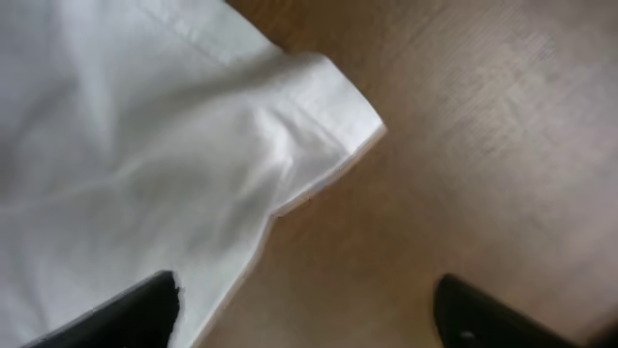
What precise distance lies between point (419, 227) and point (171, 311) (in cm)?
12.6

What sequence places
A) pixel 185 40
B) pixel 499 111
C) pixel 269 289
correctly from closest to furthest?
pixel 185 40 → pixel 499 111 → pixel 269 289

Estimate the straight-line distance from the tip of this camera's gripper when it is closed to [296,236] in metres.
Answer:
0.068

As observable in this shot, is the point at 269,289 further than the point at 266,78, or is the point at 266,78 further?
the point at 269,289

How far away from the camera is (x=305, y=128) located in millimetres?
141

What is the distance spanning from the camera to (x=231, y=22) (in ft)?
0.404

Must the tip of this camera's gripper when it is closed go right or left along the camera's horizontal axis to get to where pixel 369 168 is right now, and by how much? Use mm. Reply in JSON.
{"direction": "right", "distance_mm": 31}

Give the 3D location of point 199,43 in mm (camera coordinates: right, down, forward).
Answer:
(-43, -52, 125)

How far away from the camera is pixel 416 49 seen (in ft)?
0.434

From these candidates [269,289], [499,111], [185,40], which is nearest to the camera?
[185,40]

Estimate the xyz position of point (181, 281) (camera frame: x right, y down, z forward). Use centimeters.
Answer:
(-6.7, 5.8, 16.7)

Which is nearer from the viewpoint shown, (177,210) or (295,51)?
(295,51)

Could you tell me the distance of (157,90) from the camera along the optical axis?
0.130 meters

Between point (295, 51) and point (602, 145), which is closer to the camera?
point (295, 51)

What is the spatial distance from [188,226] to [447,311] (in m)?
0.120

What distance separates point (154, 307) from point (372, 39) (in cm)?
12.2

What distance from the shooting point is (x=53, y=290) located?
6.44 inches

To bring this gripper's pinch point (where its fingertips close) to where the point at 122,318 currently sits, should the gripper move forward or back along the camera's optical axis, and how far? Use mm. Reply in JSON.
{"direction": "back", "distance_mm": 29}

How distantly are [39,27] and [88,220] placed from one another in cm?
8.5

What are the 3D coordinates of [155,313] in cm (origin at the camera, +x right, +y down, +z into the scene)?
(-3.8, 3.6, 7.9)

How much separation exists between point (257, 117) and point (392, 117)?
6.1 centimetres

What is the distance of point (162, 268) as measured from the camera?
16.4cm

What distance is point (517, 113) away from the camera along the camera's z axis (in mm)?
146

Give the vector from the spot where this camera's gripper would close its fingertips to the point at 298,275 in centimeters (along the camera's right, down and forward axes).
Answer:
(-0.4, 2.2, 7.8)

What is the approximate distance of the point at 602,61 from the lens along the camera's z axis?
0.459 feet

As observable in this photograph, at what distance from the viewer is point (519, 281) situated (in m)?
0.186

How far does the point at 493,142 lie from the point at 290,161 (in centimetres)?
9.9
